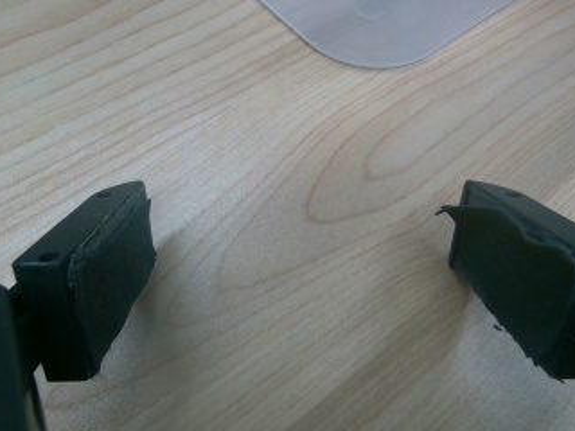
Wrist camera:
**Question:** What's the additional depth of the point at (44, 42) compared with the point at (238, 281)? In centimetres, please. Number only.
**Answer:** 3.2

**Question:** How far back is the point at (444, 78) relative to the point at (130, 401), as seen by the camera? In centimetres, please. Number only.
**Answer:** 4.2

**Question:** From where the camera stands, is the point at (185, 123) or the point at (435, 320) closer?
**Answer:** point at (435, 320)

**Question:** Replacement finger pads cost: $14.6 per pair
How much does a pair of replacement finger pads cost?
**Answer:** A pair of replacement finger pads costs $14.6.

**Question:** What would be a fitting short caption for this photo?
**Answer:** Robot gripper above a wooden surface

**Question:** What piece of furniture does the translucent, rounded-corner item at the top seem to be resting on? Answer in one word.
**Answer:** Table

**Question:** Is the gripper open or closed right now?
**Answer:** The gripper is open.

